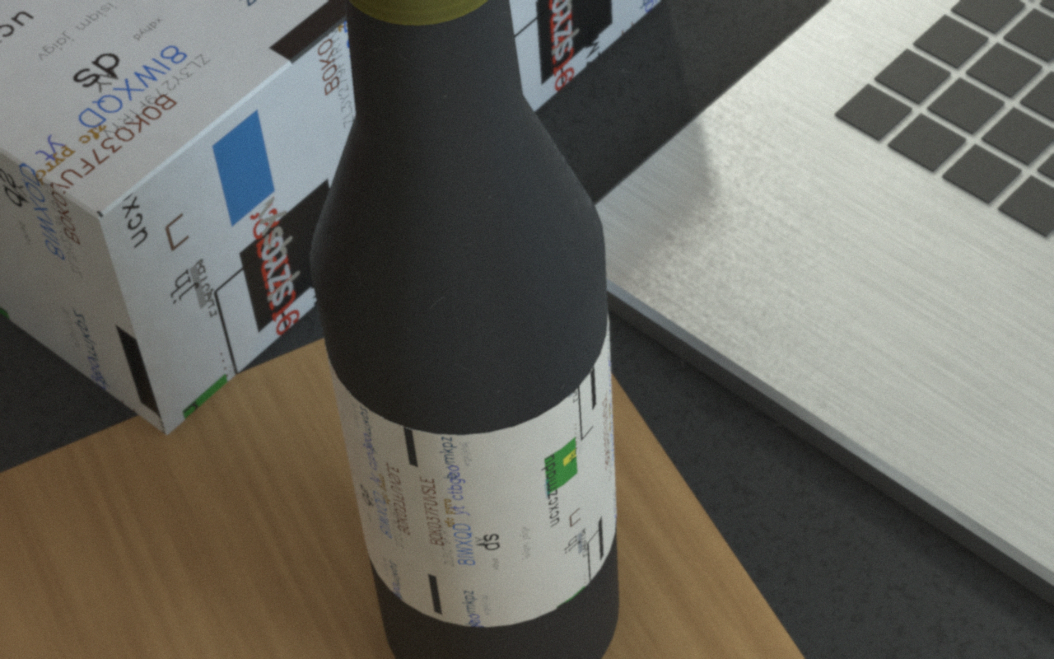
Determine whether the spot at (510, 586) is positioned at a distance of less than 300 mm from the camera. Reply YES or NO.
NO
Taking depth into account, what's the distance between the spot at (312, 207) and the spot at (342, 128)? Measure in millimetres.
It's about 23 mm.
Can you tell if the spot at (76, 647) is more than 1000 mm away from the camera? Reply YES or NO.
NO
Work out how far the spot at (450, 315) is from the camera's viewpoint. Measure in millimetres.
Estimated at 414 mm.
